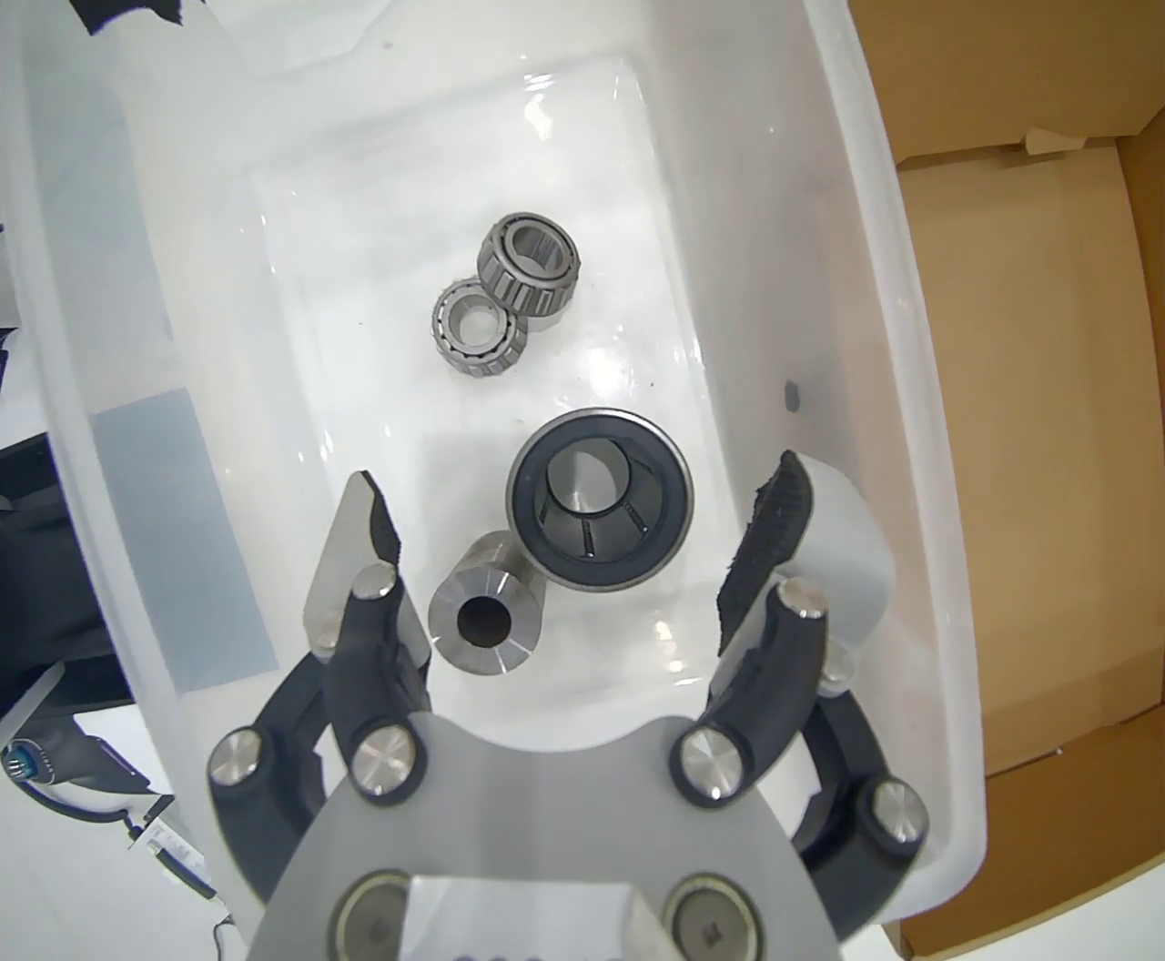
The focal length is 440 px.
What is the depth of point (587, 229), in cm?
17.5
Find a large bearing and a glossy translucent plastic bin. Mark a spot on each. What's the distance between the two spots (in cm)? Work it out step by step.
Large bearing: pixel (528, 261), depth ≈ 15.2 cm
Glossy translucent plastic bin: pixel (248, 201), depth ≈ 17.6 cm
Difference across the image ≈ 12.8 cm
Depth difference = 17.6 - 15.2 = 2.4 cm
Straight-line distance = √(difference across the image² + depth difference²) = √(12.8² + 2.4²) = 13.0 cm
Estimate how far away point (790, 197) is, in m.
0.10
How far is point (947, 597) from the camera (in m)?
0.09
